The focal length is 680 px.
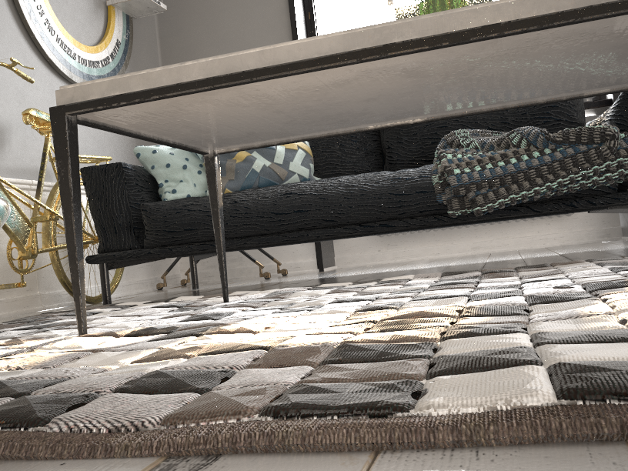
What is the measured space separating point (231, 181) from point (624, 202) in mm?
1469

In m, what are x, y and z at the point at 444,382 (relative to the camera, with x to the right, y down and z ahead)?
(0.10, 0.12, 0.55)

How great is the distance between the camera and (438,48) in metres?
1.12

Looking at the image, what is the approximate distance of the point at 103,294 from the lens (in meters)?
2.75

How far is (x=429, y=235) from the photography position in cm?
433

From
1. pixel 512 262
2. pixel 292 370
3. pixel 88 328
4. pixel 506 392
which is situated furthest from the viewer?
pixel 512 262

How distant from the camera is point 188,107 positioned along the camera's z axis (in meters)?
1.39

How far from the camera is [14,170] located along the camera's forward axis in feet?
10.00

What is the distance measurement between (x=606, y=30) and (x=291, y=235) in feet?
4.95

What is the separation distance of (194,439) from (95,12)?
3784 millimetres

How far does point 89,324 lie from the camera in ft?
5.29

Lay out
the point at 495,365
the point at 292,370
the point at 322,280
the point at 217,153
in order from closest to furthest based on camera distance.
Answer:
the point at 495,365 < the point at 292,370 < the point at 217,153 < the point at 322,280

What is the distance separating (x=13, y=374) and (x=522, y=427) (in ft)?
2.24

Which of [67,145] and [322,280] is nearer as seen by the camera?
[67,145]

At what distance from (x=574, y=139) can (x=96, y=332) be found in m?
1.62

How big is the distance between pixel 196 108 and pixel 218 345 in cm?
64

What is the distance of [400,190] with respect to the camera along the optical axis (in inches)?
93.6

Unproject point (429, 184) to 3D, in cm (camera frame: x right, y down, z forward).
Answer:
(40, -18, 236)

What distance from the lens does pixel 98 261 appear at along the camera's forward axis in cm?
272

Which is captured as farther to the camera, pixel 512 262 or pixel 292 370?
pixel 512 262

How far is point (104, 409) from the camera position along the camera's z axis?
60 cm

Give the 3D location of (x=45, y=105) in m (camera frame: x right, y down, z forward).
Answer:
(-1.31, -0.63, 3.31)

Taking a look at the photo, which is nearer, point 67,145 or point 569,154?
point 67,145
